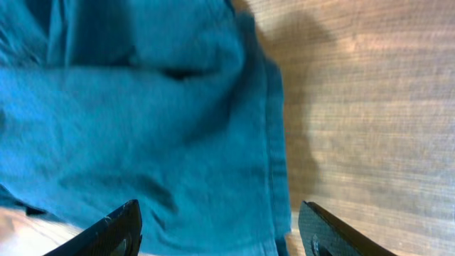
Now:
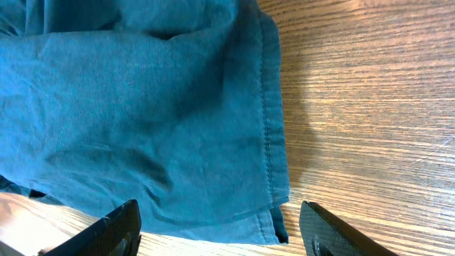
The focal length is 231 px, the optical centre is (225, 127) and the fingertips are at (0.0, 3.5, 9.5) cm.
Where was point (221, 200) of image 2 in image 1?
[225, 227]
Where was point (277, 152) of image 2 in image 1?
[280, 182]
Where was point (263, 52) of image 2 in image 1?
[267, 92]
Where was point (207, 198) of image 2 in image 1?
[211, 224]
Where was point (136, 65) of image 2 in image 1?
[151, 101]
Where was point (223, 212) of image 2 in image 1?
[226, 238]
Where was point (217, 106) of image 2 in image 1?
[224, 138]
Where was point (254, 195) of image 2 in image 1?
[257, 223]
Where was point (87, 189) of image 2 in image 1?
[93, 210]
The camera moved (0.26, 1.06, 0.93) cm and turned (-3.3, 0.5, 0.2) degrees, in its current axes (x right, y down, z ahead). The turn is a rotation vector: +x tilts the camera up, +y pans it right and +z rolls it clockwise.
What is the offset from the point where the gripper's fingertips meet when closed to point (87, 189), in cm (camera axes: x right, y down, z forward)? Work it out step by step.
In image 1: (93, 210)
Lens distortion: small
Without the rotation = (93, 210) rotated by (3.3, -0.5, -0.2) degrees = (93, 196)
Parallax in y = 196 - 189 = 7 px, too small to triangulate
Depth ≈ 22.7 cm
Right of the camera ≈ -13.7 cm
Down from the camera ≈ 6.2 cm
From the fingertips = (right, down, depth) - fingertips = (-13.7, 6.2, 22.7) - (0.0, 3.5, 9.5) = (-13.7, 2.7, 13.2) cm
If I closed now, would that point be between the fingertips? no
